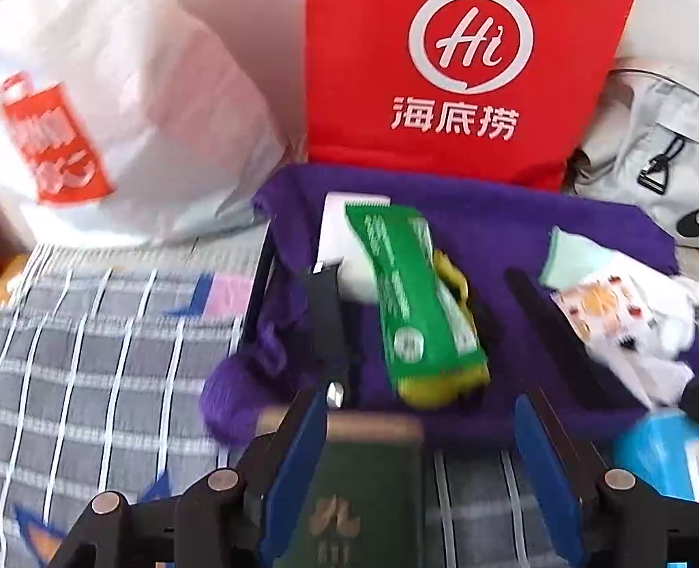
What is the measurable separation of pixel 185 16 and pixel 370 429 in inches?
10.03

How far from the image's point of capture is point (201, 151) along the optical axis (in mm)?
261

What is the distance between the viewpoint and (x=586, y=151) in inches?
12.93

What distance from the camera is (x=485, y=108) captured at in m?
0.28

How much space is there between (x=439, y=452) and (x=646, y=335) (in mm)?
173

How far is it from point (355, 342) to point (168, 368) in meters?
0.13

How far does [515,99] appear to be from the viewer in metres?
0.28

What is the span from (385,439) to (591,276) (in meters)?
0.22

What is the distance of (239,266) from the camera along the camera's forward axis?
31.7cm

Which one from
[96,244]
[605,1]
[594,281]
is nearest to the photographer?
[605,1]

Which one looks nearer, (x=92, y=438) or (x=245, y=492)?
(x=245, y=492)

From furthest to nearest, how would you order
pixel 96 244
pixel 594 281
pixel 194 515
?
pixel 96 244
pixel 594 281
pixel 194 515

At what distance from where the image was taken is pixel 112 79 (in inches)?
7.15

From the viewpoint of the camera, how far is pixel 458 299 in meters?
0.27

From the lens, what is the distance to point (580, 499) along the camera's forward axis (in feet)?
0.21

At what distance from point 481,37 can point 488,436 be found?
0.832ft

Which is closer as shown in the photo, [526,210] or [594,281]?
[594,281]

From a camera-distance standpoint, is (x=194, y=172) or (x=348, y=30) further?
(x=194, y=172)

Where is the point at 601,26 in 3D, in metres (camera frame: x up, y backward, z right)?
(0.187, -0.216, 0.168)

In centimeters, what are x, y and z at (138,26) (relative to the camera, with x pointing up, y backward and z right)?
(13.2, -16.9, -11.7)

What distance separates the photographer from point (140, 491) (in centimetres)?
21.3

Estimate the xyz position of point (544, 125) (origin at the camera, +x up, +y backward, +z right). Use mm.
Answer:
(128, -290, 150)

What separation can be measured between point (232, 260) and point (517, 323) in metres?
0.22
